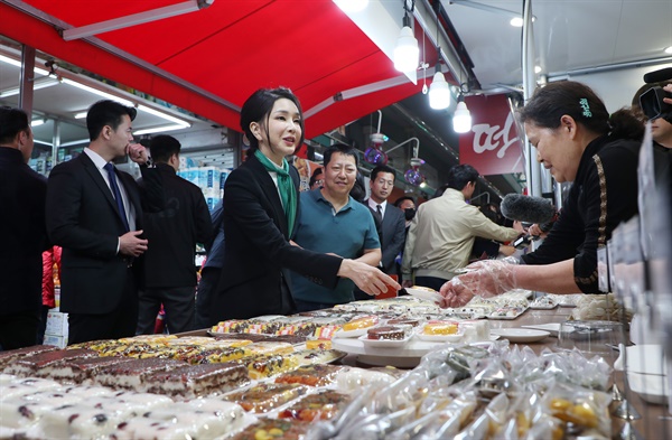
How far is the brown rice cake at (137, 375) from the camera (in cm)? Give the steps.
Endpoints: (95, 383), (185, 363)
True span ≈ 18.3 cm
Span in the image = √((185 - 95)² + (383 - 363)²) = 92 px
Focal length ≈ 510 px
Depth = focal length · true span / span in the image = 510 · 18.3 / 92 = 101.4 cm
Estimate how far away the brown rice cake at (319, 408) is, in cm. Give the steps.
Endpoints: (278, 414), (351, 399)
True span ≈ 12.2 cm
Span in the image = √((351 - 278)² + (414 - 399)²) = 75 px
Depth = focal length · true span / span in the image = 510 · 12.2 / 75 = 83.0 cm
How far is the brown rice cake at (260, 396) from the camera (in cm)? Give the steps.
Endpoints: (223, 399), (308, 387)
True span ≈ 15.4 cm
Span in the image = √((308 - 223)² + (399 - 387)²) = 86 px
Depth = focal length · true span / span in the image = 510 · 15.4 / 86 = 91.3 cm
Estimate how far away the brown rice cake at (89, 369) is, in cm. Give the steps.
Endpoints: (53, 378), (133, 358)
True span ≈ 17.2 cm
Span in the image = √((133 - 53)² + (378 - 358)²) = 82 px
Depth = focal length · true span / span in the image = 510 · 17.2 / 82 = 107.0 cm
